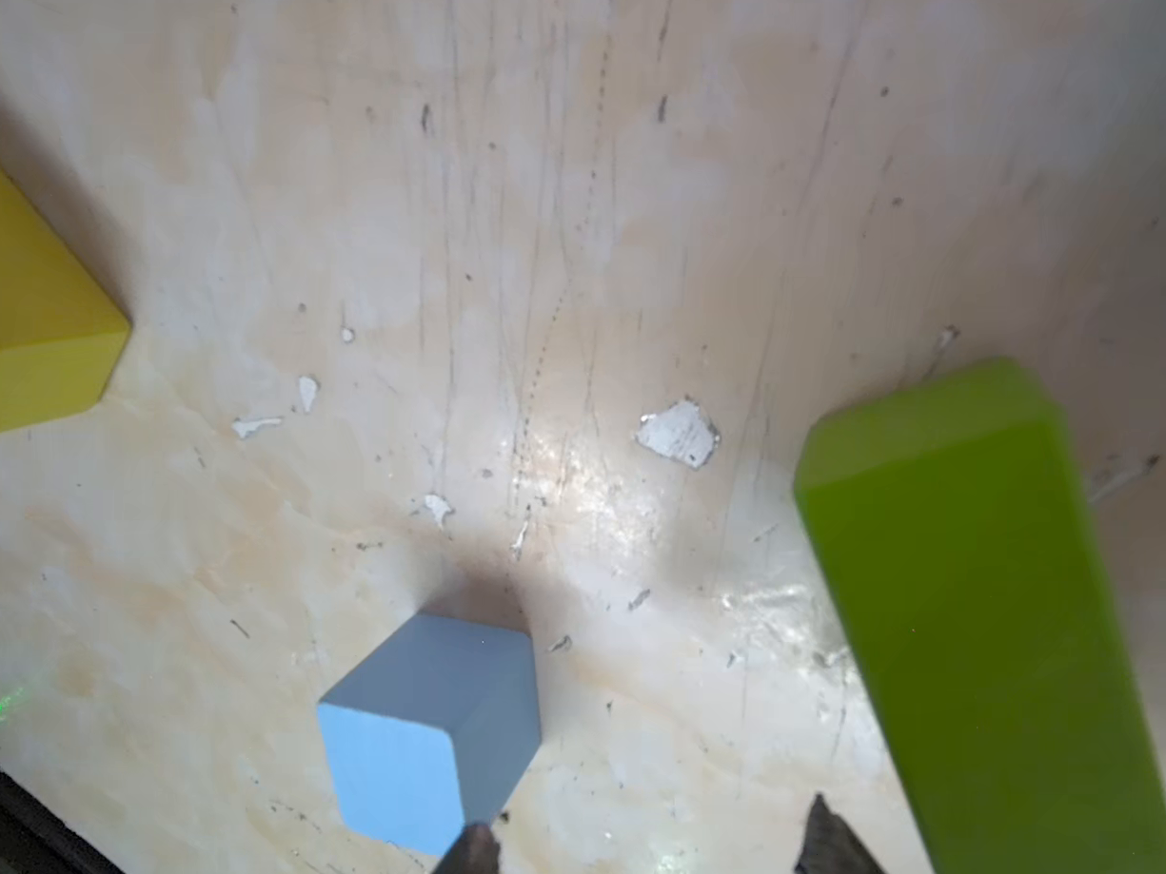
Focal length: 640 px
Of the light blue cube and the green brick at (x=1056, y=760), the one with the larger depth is the light blue cube.
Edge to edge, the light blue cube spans 1.7 inches.
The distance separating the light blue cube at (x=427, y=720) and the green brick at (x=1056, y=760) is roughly 3.8 inches.
